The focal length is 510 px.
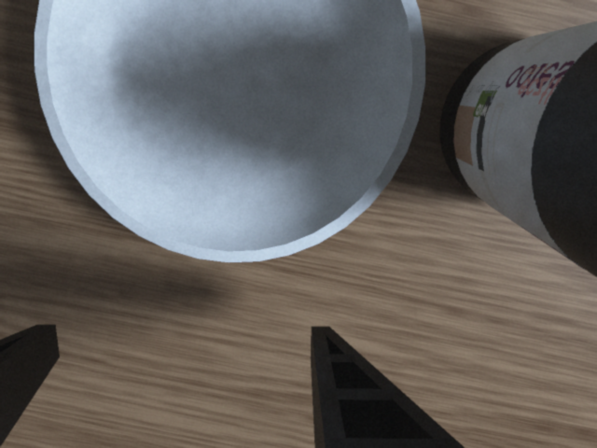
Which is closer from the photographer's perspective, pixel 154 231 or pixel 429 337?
pixel 154 231

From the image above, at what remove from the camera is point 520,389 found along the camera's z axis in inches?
6.21

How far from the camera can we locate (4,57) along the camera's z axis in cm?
13.6

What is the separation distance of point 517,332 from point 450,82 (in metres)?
0.077

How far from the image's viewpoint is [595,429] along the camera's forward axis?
161mm

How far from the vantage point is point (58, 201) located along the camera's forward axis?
14.6cm

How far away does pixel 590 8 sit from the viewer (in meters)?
0.129

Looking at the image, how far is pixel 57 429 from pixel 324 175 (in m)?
0.122

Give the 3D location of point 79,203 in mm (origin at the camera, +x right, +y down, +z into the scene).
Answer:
(-63, -6, 146)

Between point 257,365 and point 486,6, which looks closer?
point 486,6

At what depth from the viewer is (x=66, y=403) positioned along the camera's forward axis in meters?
0.164

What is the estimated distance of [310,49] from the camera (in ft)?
0.425

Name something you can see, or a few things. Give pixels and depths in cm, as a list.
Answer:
- bowl [231,114]: 13.4 cm

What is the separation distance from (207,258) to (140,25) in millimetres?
62

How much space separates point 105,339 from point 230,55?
9.4cm

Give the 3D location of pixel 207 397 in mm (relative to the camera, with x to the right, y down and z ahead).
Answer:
(-29, 55, 162)

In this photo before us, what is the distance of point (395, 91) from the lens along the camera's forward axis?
0.401 feet
